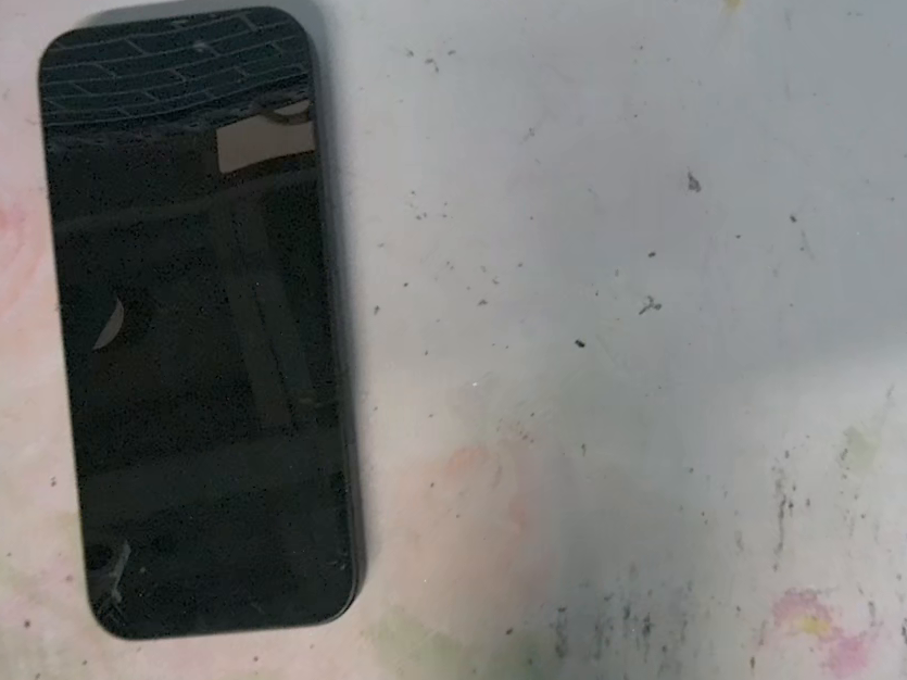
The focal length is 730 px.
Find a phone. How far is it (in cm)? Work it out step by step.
Position in the image: (181, 106)
Edge pixels: (62, 333), (340, 306)
Size in the image = sqrt((340 - 62)^2 + (333 - 306)^2) = 279 px
True size ≈ 7.4 cm
Depth = focal length * true size / size in the image = 730 * 7.4 / 279 = 19.4 cm
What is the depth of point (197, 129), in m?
0.191
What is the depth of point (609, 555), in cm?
19.4
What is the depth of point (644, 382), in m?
0.195
